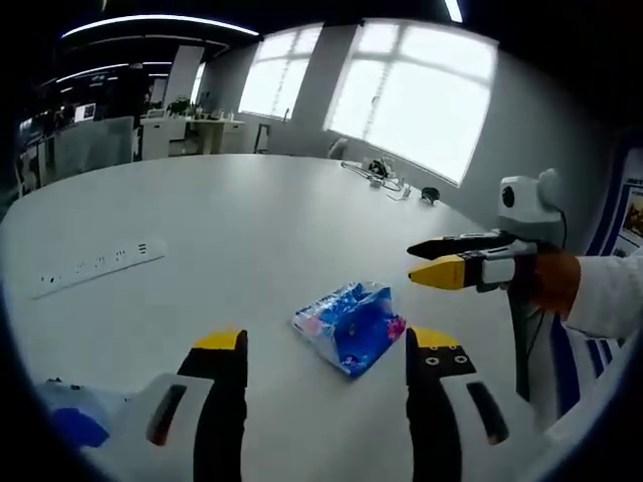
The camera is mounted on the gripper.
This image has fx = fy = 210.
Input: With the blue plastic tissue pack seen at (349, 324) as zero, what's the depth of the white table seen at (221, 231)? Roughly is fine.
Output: About 120 mm further away.
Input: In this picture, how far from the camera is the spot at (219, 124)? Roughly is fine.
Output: 2530 mm or so.
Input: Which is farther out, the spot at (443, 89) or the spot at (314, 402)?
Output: Probably the spot at (443, 89).
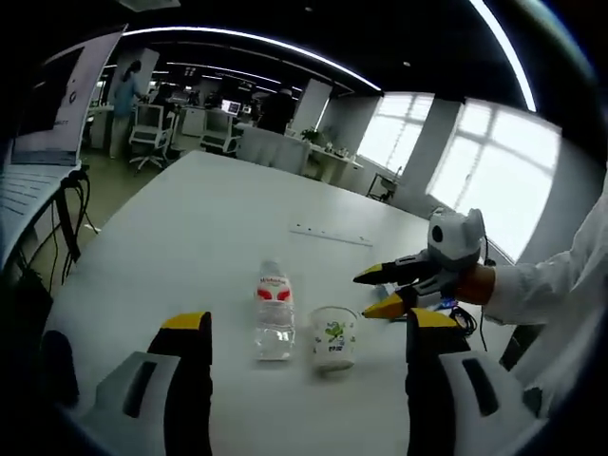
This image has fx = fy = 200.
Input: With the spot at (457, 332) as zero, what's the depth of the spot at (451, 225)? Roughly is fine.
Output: About 140 mm further away.
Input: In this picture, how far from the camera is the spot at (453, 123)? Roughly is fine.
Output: 2174 mm or so.
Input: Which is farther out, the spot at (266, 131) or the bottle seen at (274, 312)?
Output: Probably the spot at (266, 131).
